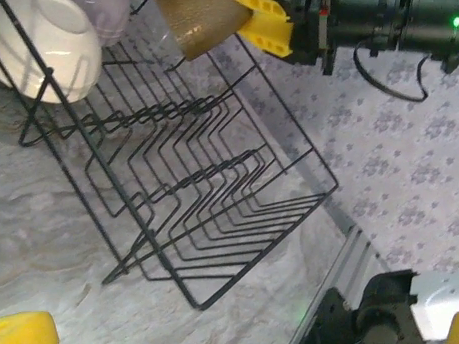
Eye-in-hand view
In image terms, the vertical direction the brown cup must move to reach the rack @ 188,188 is down.
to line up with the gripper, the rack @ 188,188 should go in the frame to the right.
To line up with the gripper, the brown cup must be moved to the right in this image.
